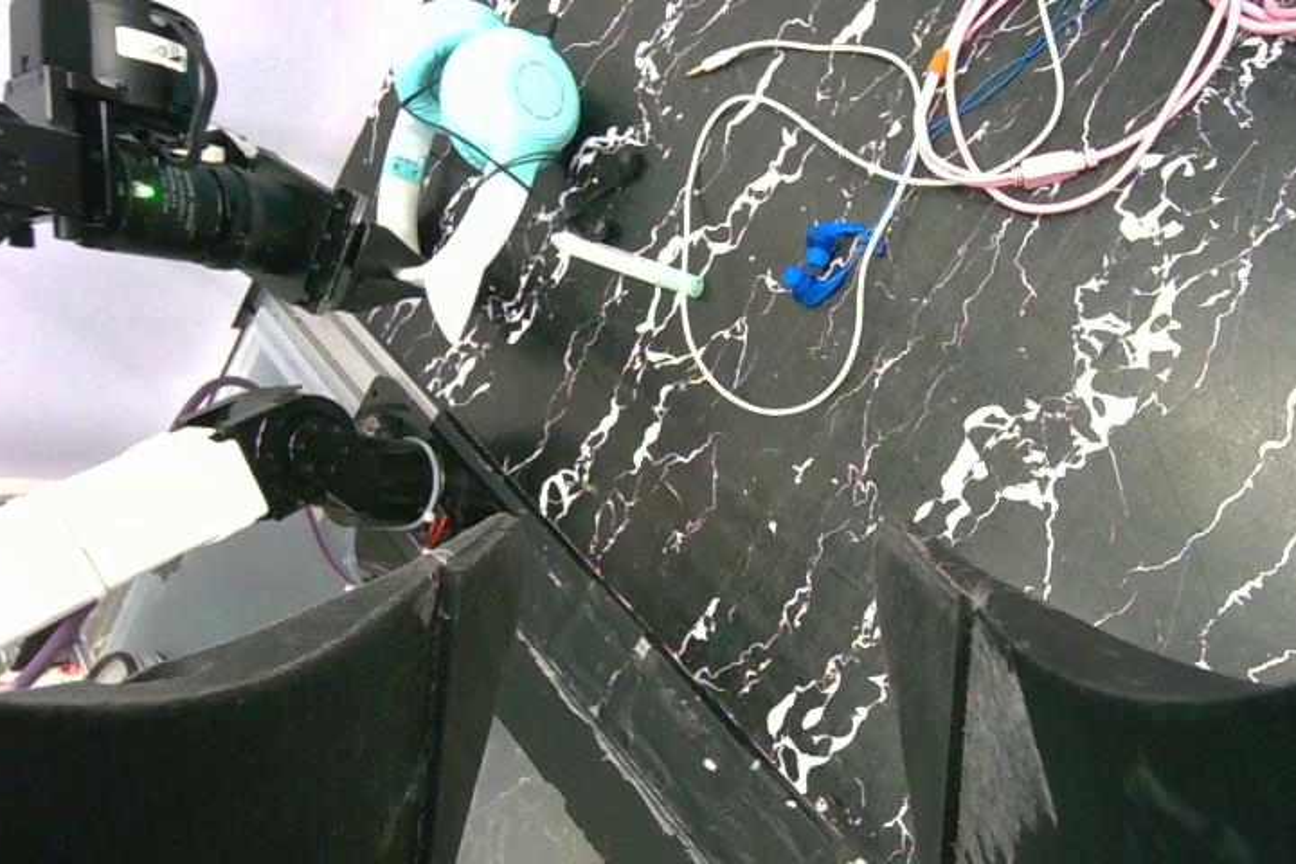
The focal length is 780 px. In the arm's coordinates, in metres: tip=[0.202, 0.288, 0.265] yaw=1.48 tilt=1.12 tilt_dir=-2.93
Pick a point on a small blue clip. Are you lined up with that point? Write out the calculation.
Small blue clip: at (805, 279)
Where the gripper would land if it went straight down: (1000, 550)
Gap right in the image: about -0.086 m
Gap up in the image: about 0.142 m
Image right, in the arm's axes = (cos(yaw), sin(yaw)) = (cos(1.48), sin(1.48)) = (0.091, 0.996)
Image up, in the arm's axes = (-sin(yaw), cos(yaw)) = (-0.996, 0.091)
Move = gap right * image right + gap up * image up = -0.086 * (0.091, 0.996) + 0.142 * (-0.996, 0.091) = (-0.149, -0.073) m
Target = tip + move = (0.202, 0.288) + (-0.149, -0.073) = (0.053, 0.215) m
Length of the move = sqrt((-0.149)^2 + (-0.073)^2) = 0.166 m
Lined up (within 0.02 m)? 0.166 >= 0.02, so no
